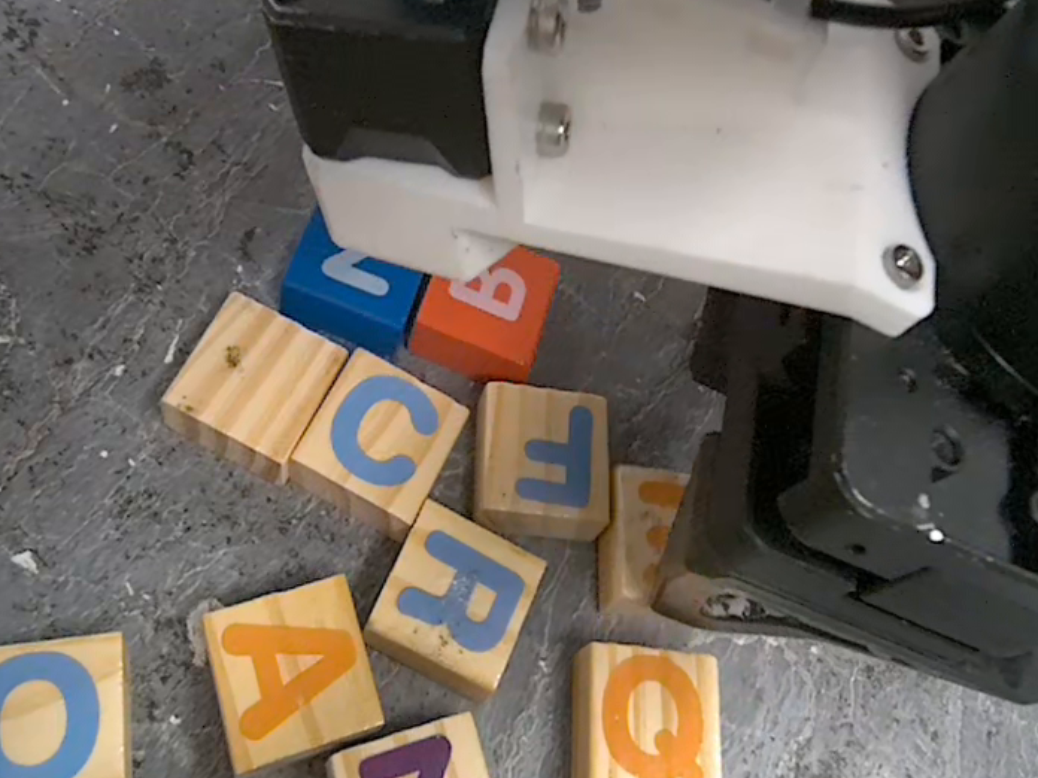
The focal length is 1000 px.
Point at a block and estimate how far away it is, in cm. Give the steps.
Location: (288, 674)
Endpoints: (216, 695), (368, 654)
Size in pixels = sqrt((368 - 216)^2 + (695 - 654)^2) = 157 px
Actual size ≈ 3.0 cm
Depth = focal length * actual size / size in pixels = 1000 * 3.0 / 157 = 19.1 cm
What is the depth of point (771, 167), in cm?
13.6
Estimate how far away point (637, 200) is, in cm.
13.8
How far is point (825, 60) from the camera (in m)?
0.140
